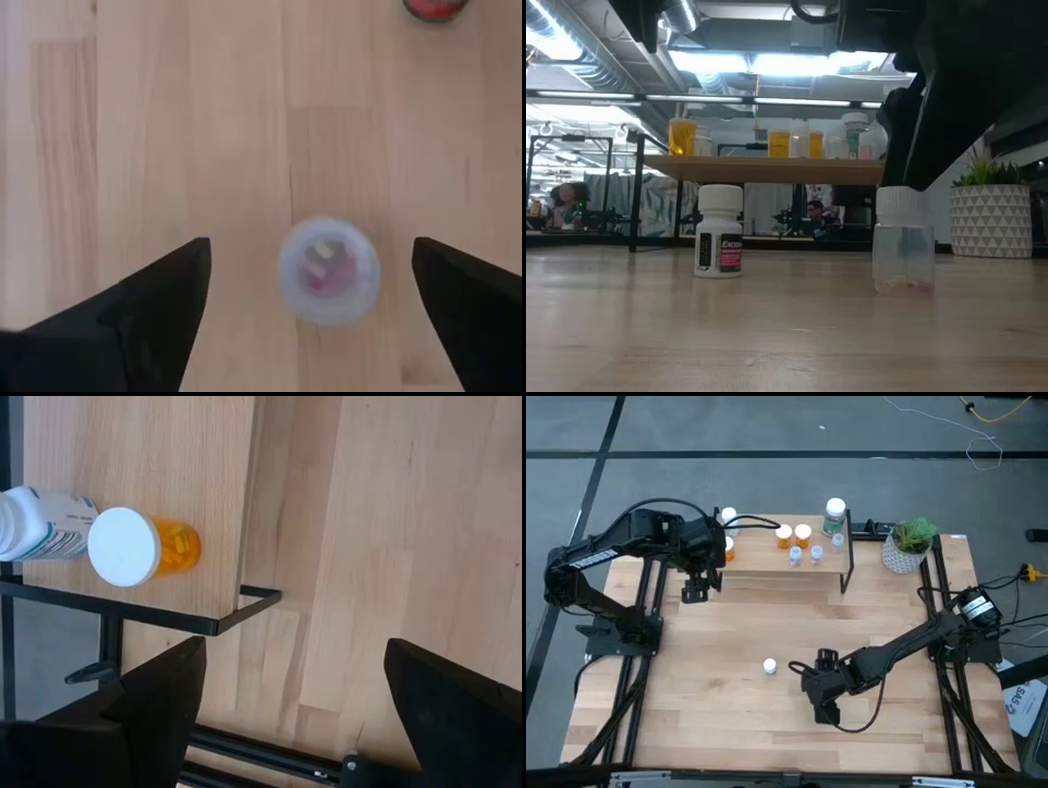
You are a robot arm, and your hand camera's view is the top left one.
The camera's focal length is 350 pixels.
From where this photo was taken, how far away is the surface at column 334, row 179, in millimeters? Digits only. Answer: 162
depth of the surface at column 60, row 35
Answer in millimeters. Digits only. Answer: 188
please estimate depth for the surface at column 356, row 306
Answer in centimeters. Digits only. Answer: 10.5
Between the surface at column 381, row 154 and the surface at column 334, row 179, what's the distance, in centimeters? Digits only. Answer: 2.5
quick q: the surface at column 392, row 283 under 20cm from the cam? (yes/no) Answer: yes
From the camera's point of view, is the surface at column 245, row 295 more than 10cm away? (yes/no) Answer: yes
